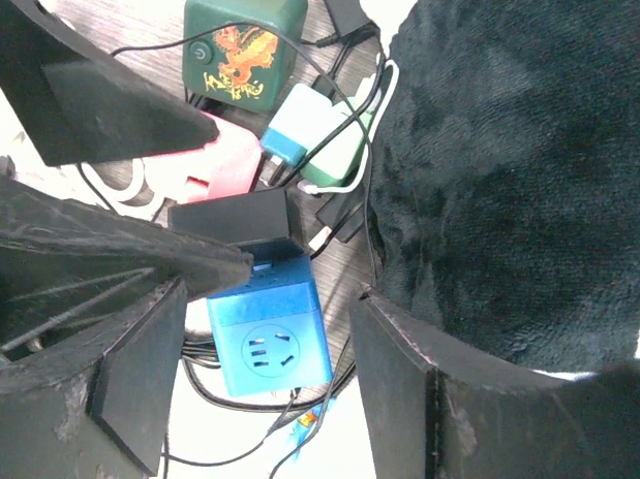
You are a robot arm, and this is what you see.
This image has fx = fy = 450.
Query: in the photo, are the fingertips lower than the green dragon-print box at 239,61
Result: yes
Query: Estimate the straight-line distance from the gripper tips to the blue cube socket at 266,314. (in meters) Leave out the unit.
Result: 0.087
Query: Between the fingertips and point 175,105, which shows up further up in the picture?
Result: point 175,105
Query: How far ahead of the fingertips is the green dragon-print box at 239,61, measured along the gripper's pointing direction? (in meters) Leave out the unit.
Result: 0.145
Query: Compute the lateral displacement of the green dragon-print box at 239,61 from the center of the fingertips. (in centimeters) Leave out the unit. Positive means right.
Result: -1.6
